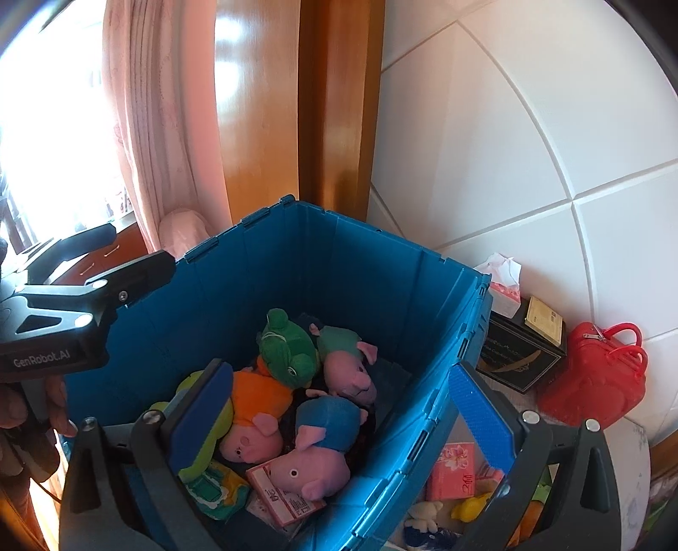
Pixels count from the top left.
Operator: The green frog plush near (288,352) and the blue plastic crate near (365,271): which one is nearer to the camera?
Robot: green frog plush
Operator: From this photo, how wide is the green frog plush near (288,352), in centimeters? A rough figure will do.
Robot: 12
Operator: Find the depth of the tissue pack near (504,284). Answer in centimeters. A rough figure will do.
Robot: 43
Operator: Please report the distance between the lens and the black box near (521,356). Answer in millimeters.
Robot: 446
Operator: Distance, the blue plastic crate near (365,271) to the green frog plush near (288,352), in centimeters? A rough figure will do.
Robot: 20
